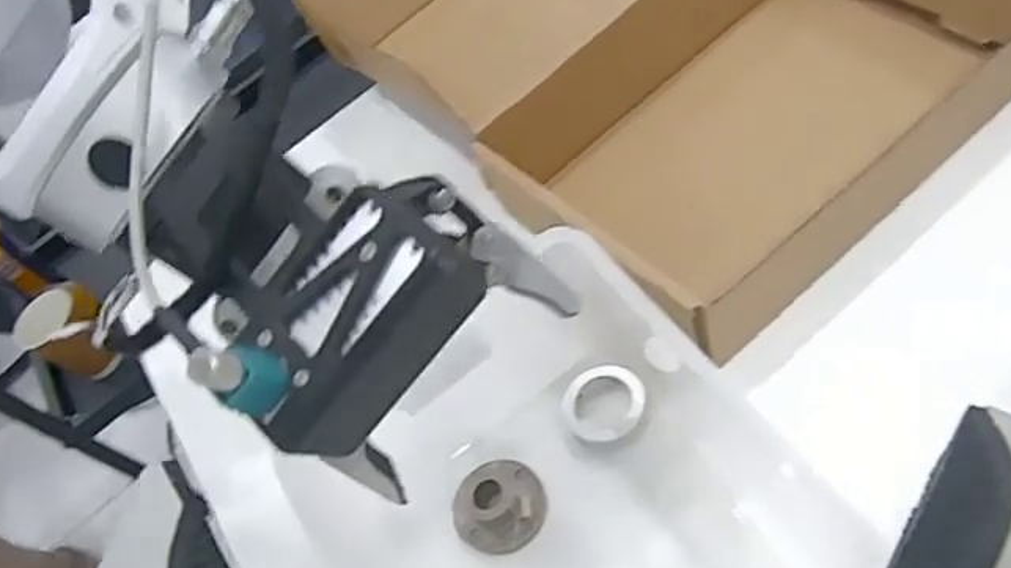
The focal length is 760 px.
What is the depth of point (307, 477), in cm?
47.5
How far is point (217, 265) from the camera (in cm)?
20.6
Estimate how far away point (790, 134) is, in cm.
49.5
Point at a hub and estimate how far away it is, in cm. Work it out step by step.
Location: (500, 510)
Edges: (464, 543), (533, 474)
Span in the image = √((533 - 464)² + (543 - 474)²) = 98 px
True span ≈ 5.4 cm
Distance = focal length × true span / span in the image = 760 × 5.4 / 98 = 41.9 cm
